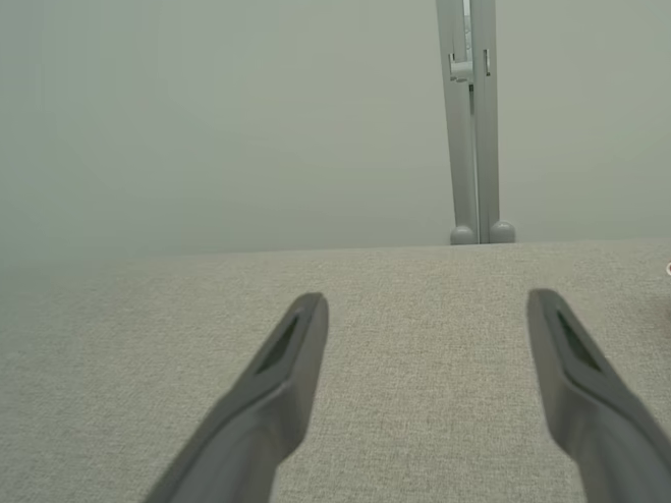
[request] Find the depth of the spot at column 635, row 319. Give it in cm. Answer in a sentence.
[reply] The distance between the lens and the spot at column 635, row 319 is 32.5 centimeters.
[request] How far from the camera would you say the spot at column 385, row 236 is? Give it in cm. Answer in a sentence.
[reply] The distance from the camera to the spot at column 385, row 236 is 84.6 centimeters.
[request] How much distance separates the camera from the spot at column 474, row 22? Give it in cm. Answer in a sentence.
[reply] Seen from the camera, the spot at column 474, row 22 lies at a depth of 66.2 centimeters.
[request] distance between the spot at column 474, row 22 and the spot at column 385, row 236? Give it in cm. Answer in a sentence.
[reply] The Euclidean distance from the spot at column 474, row 22 to the spot at column 385, row 236 measures 35.5 centimeters.
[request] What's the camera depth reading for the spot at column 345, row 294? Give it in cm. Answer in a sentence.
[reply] In this image, the depth of the spot at column 345, row 294 is roughly 42.9 centimeters.
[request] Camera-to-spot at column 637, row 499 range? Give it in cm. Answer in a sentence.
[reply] From where the picture was taken, the spot at column 637, row 499 is about 6.0 centimeters away.
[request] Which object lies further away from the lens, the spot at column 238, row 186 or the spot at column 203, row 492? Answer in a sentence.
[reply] Of the spot at column 238, row 186 and the spot at column 203, row 492, the more remote from the camera is the spot at column 238, row 186.
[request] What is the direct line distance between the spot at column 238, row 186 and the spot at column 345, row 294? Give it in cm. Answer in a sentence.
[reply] The real-world distance between the spot at column 238, row 186 and the spot at column 345, row 294 is approximately 50.0 centimeters.
